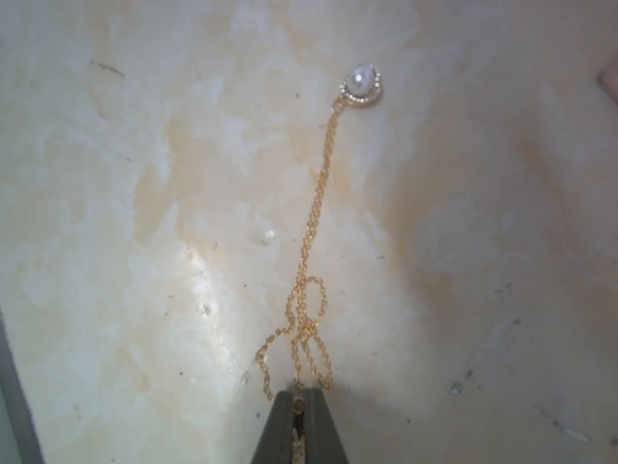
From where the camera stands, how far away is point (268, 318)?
99mm

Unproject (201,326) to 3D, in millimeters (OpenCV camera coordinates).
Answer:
(-43, 35, 99)

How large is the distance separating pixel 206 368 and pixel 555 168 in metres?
0.150

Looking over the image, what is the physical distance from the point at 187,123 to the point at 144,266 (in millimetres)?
57

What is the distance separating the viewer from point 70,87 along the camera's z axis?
0.361 ft

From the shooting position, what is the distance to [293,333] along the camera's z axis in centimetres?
9.8

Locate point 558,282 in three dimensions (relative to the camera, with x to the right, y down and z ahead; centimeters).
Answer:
(9.1, 1.7, 9.8)

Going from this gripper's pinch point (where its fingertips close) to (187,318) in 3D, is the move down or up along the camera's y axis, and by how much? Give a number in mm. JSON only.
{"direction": "up", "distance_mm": 23}

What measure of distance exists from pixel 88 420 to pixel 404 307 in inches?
5.30

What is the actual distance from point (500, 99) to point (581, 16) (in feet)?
0.132

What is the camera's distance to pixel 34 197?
10.7 cm

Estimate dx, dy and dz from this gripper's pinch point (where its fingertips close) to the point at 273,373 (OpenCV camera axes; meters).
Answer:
(-0.010, -0.005, 0.004)

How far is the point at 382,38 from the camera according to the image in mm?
107

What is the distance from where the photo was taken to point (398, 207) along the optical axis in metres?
0.102

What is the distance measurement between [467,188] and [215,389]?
121 mm

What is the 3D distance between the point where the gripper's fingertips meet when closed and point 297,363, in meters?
0.010

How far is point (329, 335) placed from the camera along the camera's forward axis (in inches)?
3.83

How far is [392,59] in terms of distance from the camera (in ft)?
0.350

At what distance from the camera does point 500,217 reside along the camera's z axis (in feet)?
0.329

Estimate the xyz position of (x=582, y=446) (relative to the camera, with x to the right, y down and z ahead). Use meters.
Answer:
(0.097, 0.070, 0.092)

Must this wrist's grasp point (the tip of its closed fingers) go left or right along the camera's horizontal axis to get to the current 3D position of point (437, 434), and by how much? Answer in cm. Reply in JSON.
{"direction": "right", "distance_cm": 5.1}

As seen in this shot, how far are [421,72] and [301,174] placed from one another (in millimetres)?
59
